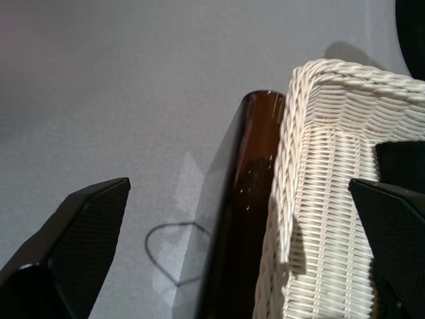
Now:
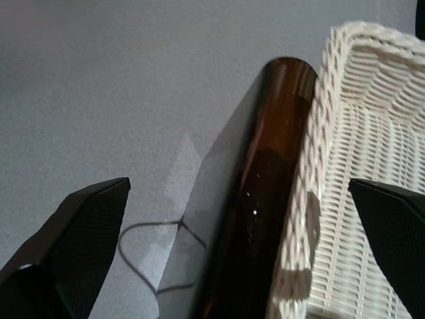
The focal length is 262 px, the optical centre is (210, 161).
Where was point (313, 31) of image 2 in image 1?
[303, 38]
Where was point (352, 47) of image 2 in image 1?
[315, 82]
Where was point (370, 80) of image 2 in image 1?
[342, 106]
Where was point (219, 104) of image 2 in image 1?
[217, 120]
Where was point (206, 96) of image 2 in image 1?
[203, 114]
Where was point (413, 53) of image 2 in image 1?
[375, 82]
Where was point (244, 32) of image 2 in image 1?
[235, 46]
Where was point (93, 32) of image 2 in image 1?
[92, 63]
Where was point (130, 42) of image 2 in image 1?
[127, 69]
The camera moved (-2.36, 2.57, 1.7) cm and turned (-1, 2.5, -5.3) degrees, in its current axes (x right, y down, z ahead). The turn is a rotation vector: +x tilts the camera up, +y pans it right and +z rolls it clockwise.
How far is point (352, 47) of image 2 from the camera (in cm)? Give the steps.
In image 1: (315, 82)
Lens distortion: small
With the camera's turn undone = (315, 82) rotated by (1, -2.5, 5.3) degrees = (309, 88)
Parallax in x = 309 − 352 = -43 px
Pixels from centre = 309 − 210 = 99 px
Depth = (focal length × move right − pixels from centre × move ahead) ÷ parallax = (262 × (-2.36) − 99 × 1.7) ÷ (-43) = (-618.32 − 168.3) ÷ (-43) = -786.62 ÷ (-43) = 18.3 cm
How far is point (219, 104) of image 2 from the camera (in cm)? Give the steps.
In image 1: (217, 120)
Lens distortion: small
With the camera's turn undone = (217, 120) rotated by (1, -2.5, 5.3) degrees = (210, 116)
Parallax in y = 116 − 104 = 12 px
Pixels from centre = 116 − 161 = -45 px
Depth = (focal length × move down − pixels from centre × move ahead) ÷ parallax = (262 × 2.57 − (-45) × 1.7) ÷ 12 = (673.34 − (-76.5)) ÷ 12 = 749.84 ÷ 12 = 62.5 cm
